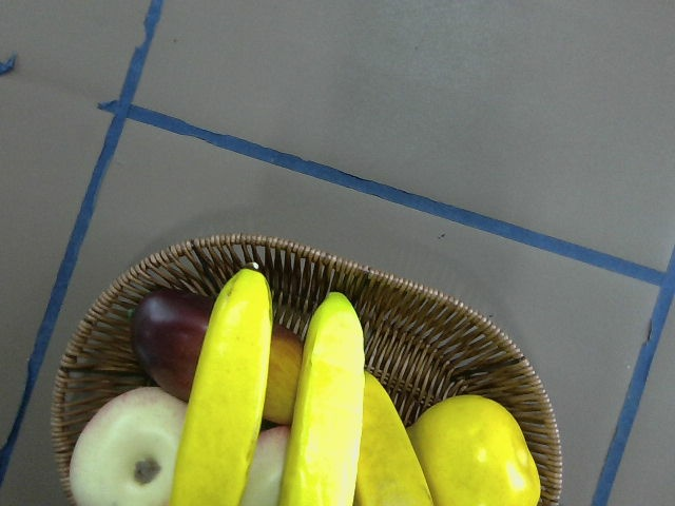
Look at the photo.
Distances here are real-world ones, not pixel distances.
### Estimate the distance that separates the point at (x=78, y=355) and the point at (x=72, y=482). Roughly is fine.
Approx. 74 mm

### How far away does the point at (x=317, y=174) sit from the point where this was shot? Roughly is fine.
Approx. 341 mm

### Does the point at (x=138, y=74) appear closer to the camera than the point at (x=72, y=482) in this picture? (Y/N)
N

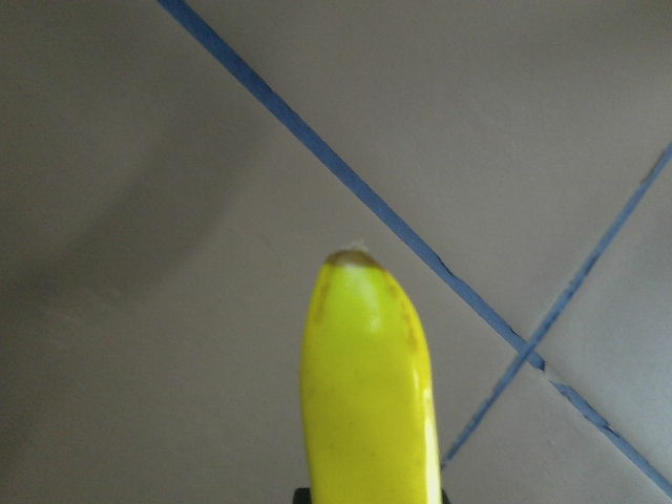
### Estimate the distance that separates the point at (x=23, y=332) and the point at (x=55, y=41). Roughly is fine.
Approx. 149 mm

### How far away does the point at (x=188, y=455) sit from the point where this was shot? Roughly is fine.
Approx. 300 mm

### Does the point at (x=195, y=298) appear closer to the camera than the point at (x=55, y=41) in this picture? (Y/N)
N

